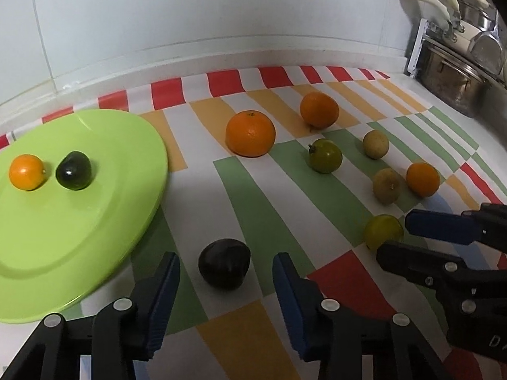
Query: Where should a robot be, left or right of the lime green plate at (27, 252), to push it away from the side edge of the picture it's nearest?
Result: left
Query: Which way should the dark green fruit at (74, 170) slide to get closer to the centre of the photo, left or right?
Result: right
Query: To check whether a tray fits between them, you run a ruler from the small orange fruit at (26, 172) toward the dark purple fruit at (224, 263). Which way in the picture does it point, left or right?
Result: right
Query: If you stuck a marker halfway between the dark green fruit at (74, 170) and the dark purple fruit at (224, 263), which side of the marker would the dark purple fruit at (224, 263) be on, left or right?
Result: right
